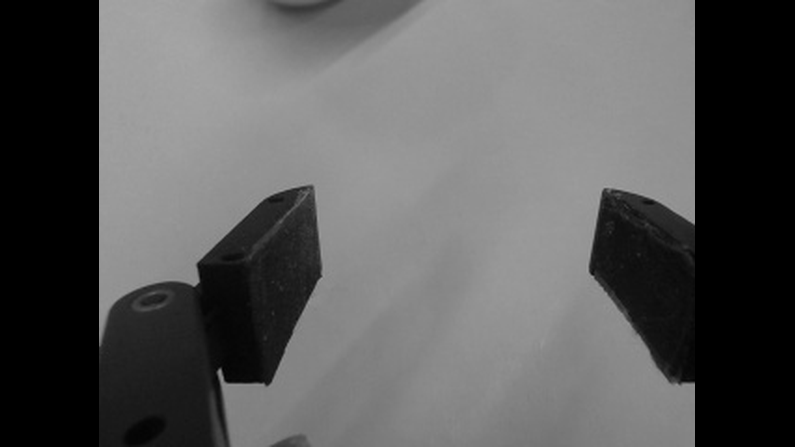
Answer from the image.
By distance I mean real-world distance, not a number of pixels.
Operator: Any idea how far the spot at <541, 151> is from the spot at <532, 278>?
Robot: 6.8 centimetres
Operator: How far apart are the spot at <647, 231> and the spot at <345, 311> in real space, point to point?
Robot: 12.2 centimetres
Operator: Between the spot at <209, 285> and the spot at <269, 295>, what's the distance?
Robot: 1.1 centimetres
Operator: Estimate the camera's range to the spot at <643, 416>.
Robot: 15.2 centimetres
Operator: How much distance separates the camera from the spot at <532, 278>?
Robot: 17.5 centimetres
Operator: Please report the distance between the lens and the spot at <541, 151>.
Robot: 20.1 centimetres
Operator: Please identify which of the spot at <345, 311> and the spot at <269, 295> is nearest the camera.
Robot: The spot at <269, 295>
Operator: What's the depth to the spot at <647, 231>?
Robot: 8.0 centimetres
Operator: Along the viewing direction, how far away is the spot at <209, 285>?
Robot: 7.5 centimetres
